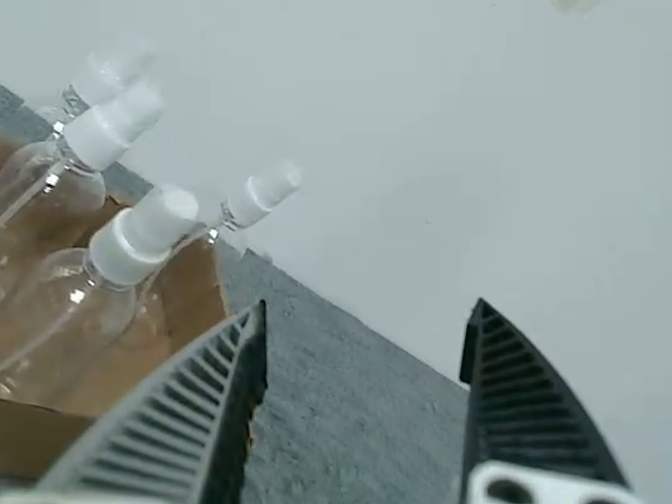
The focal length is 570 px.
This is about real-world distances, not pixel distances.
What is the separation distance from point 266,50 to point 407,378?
0.275 m

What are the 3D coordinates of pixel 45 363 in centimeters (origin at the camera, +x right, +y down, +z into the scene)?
(-10.6, 4.1, 21.0)

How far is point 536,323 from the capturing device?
0.634 m

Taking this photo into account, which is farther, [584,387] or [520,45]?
[584,387]

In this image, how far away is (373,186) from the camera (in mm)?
499

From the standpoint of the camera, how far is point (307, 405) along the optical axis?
1.154 feet

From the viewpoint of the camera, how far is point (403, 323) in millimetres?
597

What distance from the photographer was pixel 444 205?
52.1cm

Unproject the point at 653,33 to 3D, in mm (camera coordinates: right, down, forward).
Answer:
(263, -181, 465)

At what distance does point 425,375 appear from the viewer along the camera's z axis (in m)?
0.476

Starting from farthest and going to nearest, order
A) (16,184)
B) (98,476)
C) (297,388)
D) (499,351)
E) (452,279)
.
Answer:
(452,279) → (297,388) → (16,184) → (499,351) → (98,476)

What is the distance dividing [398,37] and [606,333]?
438 millimetres

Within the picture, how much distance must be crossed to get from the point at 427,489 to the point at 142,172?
32.5cm

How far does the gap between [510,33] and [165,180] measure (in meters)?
0.303

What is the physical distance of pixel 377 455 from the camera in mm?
367

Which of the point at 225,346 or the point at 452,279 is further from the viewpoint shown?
the point at 452,279

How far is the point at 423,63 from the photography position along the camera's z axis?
438 millimetres

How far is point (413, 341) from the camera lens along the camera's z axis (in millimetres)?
615

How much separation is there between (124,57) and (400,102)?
0.784 feet

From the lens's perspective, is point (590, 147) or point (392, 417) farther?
point (590, 147)

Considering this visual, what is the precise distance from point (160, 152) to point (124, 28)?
0.319 ft

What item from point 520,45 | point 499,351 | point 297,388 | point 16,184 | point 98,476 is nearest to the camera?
point 98,476

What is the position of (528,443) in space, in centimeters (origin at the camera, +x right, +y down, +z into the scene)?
(2.8, 2.8, 8.3)
